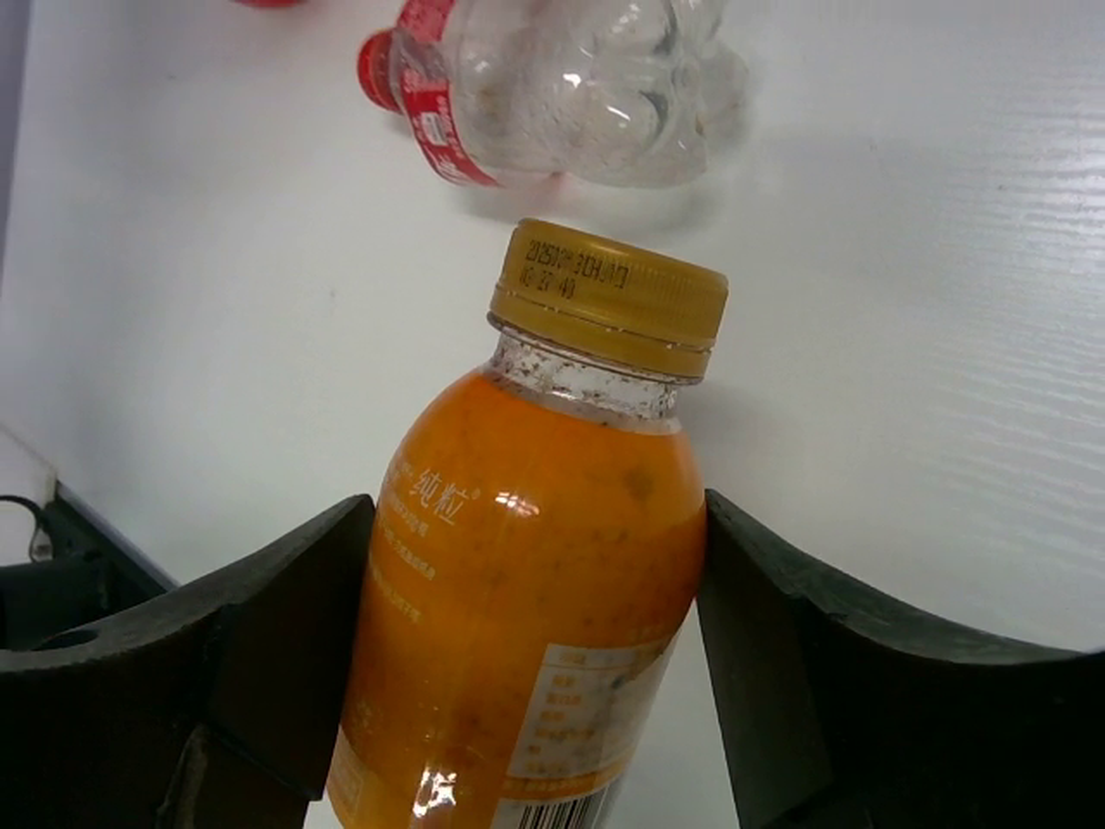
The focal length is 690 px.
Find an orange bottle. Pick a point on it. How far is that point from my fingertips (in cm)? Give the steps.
Where the fingertips would meet: pixel (531, 508), depth ≈ 14.9 cm
Orange bottle: pixel (539, 534), depth ≈ 10.0 cm
Forward = object depth - fingertip depth = 10.0 - 14.9 = -4.9 cm
Right of the fingertips ≈ 0.3 cm
Down from the fingertips ≈ -0.2 cm
Distance = sqrt(forward^2 + right^2 + down^2) = sqrt((-4.9)^2 + 0.3^2 + (-0.2)^2) = 4.9 cm
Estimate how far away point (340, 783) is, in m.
0.119
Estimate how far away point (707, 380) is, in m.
0.214
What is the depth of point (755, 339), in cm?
20.6
